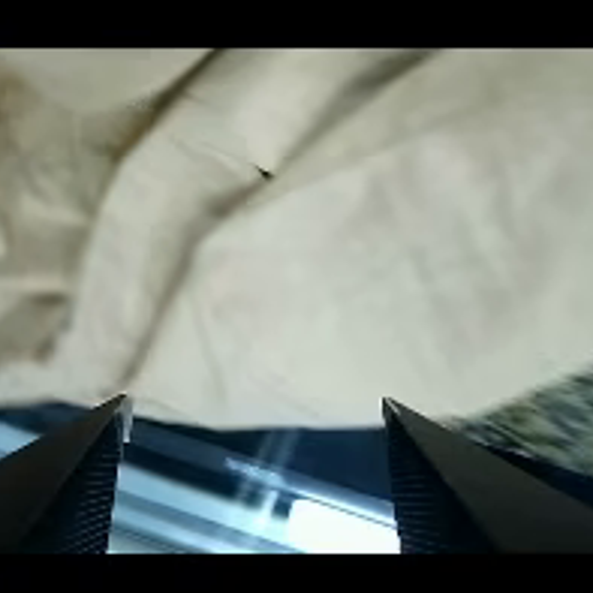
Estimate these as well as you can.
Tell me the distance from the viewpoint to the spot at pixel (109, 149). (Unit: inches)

12.1in

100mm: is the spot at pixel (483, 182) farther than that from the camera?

Yes

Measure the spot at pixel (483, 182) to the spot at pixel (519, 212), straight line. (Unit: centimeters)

1.7cm

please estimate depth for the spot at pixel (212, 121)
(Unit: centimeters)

28.7cm

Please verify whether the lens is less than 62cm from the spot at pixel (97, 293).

Yes

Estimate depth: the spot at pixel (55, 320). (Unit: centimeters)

33.0cm

